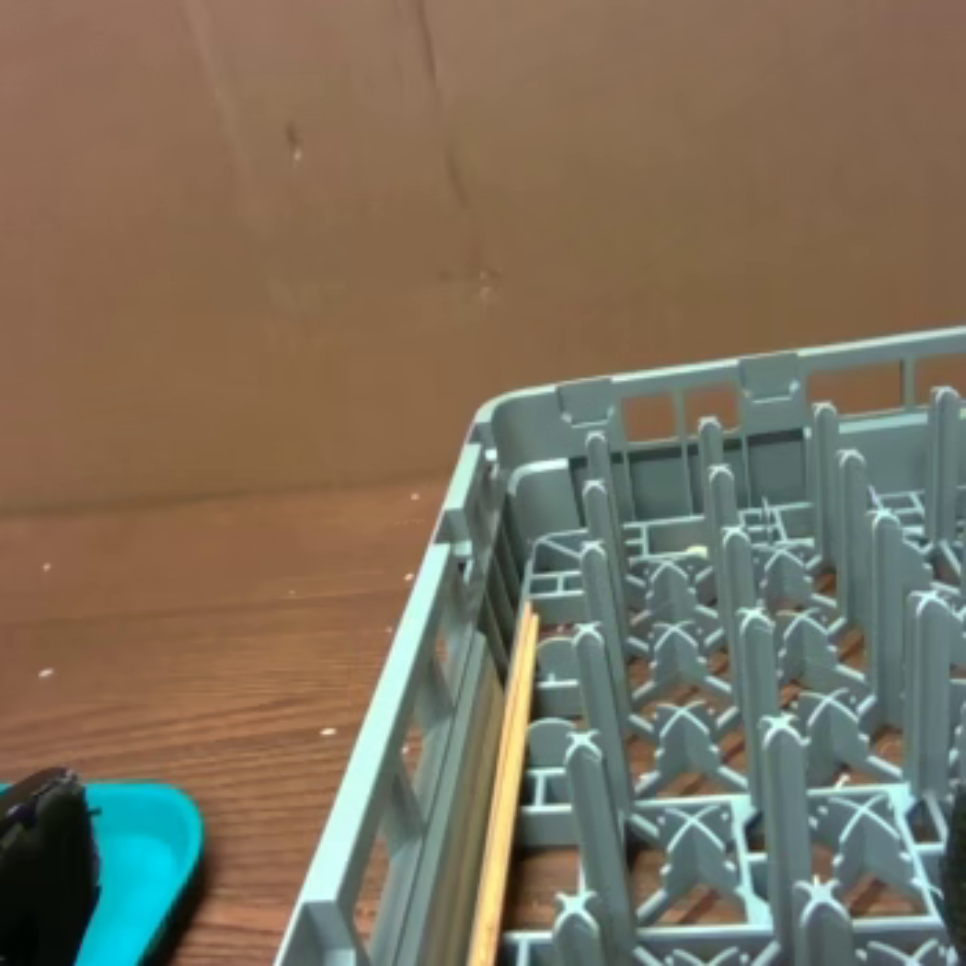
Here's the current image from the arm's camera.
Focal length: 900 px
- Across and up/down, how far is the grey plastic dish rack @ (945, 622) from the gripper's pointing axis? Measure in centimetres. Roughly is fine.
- 14 centimetres to the right, then 9 centimetres down
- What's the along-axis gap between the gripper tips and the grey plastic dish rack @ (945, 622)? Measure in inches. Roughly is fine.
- 7 inches
